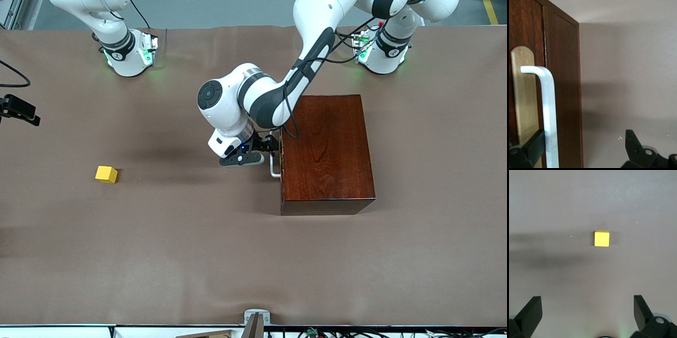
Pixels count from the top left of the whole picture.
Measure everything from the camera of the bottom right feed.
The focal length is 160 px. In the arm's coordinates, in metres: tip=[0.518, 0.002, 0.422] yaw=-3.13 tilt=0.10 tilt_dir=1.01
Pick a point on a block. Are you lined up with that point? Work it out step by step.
Block: at (601, 238)
Spot straight below the gripper: (599, 237)
Offset right in the picture ≈ 0.006 m
Offset up in the picture ≈ -0.007 m
Picture right, in the arm's axes = (cos(yaw), sin(yaw)) = (cos(-3.13), sin(-3.13)) = (-1.000, -0.012)
Picture up, in the arm's axes = (-sin(yaw), cos(yaw)) = (0.012, -1.000)
Move = offset right × picture right + offset up × picture up = 0.006 × (-1.000, -0.012) + (-0.007) × (0.012, -1.000) = (-0.006, 0.007) m
Target = tip + move = (0.518, 0.002) + (-0.006, 0.007) = (0.512, 0.009) m
Distance to move = √((-0.006)² + 0.007²) = 0.009 m
Lined up (within 0.02 m)? 0.009 < 0.02, so yes
